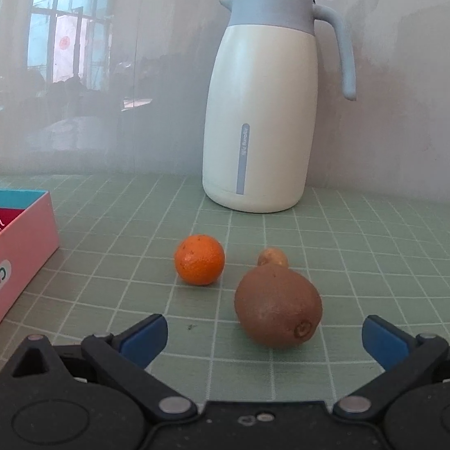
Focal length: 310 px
Input: Give the depth of the kiwi @ (278,307) relative to the camera.
Output: Around 0.165 m.
Input: The kiwi @ (278,307) width?
Output: Maybe 0.056 m.
